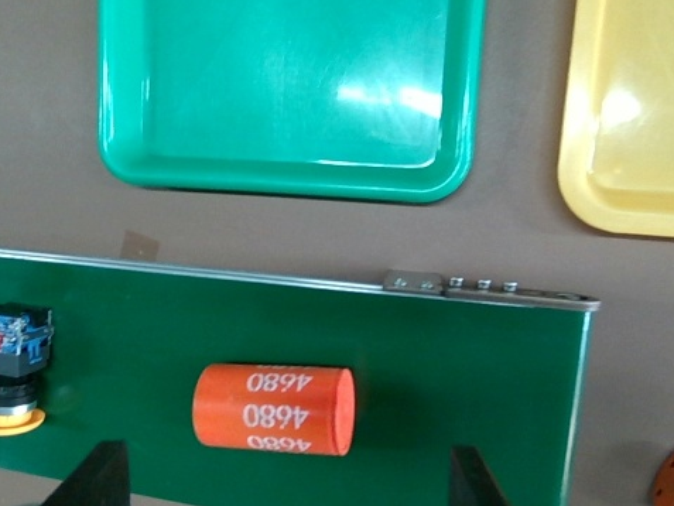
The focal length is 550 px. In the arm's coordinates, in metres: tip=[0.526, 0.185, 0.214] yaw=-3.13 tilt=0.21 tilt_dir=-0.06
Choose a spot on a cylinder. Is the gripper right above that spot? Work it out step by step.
Cylinder: at (280, 409)
Spot straight below the gripper: (364, 338)
Error right in the picture: about -0.038 m
Error up in the picture: about -0.030 m
Picture right, in the arm's axes = (cos(yaw), sin(yaw)) = (cos(-3.13), sin(-3.13)) = (-1.000, -0.012)
Picture up, in the arm's axes = (-sin(yaw), cos(yaw)) = (0.012, -1.000)
Move = error right * picture right + error up * picture up = -0.038 * (-1.000, -0.012) + (-0.030) * (0.012, -1.000) = (0.038, 0.030) m
Goal = tip + move = (0.526, 0.185) + (0.038, 0.030) = (0.564, 0.215) m
Length of the move = sqrt(0.038^2 + 0.030^2) = 0.048 m
Lined up (within 0.02 m)? 0.048 >= 0.02, so no
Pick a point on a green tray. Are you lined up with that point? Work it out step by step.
Green tray: at (287, 55)
Spot straight below the gripper: (364, 338)
Error right in the picture: about -0.060 m
Error up in the picture: about 0.176 m
Picture right, in the arm's axes = (cos(yaw), sin(yaw)) = (cos(-3.13), sin(-3.13)) = (-1.000, -0.012)
Picture up, in the arm's axes = (-sin(yaw), cos(yaw)) = (0.012, -1.000)
Move = error right * picture right + error up * picture up = -0.060 * (-1.000, -0.012) + 0.176 * (0.012, -1.000) = (0.062, -0.175) m
Goal = tip + move = (0.526, 0.185) + (0.062, -0.175) = (0.588, 0.010) m
Length of the move = sqrt(0.062^2 + (-0.175)^2) = 0.186 m
Lined up (within 0.02 m)? 0.186 >= 0.02, so no
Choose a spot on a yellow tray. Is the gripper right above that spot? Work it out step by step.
Yellow tray: at (670, 154)
Spot straight below the gripper: (364, 338)
Error right in the picture: about 0.177 m
Error up in the picture: about 0.103 m
Picture right, in the arm's axes = (cos(yaw), sin(yaw)) = (cos(-3.13), sin(-3.13)) = (-1.000, -0.012)
Picture up, in the arm's axes = (-sin(yaw), cos(yaw)) = (0.012, -1.000)
Move = error right * picture right + error up * picture up = 0.177 * (-1.000, -0.012) + 0.103 * (0.012, -1.000) = (-0.176, -0.105) m
Goal = tip + move = (0.526, 0.185) + (-0.176, -0.105) = (0.350, 0.080) m
Length of the move = sqrt((-0.176)^2 + (-0.105)^2) = 0.205 m
Lined up (within 0.02 m)? 0.205 >= 0.02, so no
